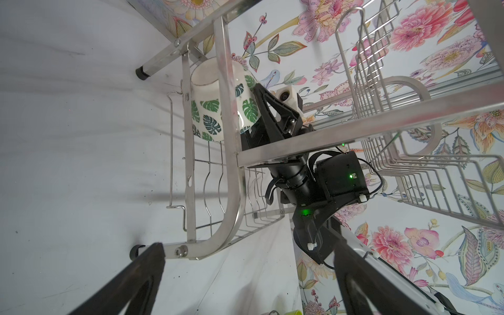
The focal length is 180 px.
How far away along the pointing direction is the leaf-print bowl at [207, 109] from the gripper fingertips?
Answer: 14.6 centimetres
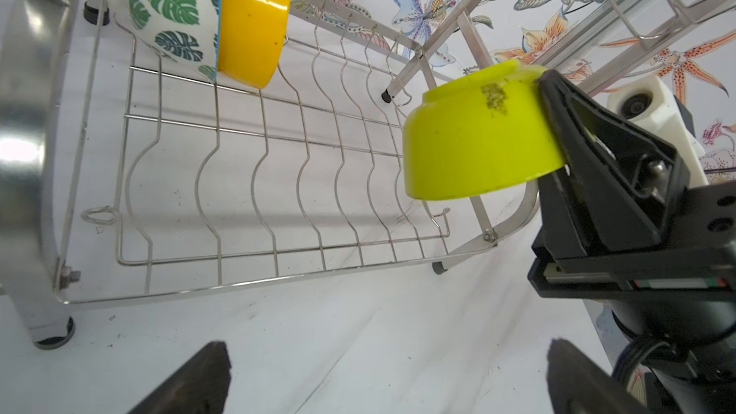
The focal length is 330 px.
How far away along the pointing direction is the lime green bowl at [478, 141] from the gripper fingertips?
Answer: 8.5 centimetres
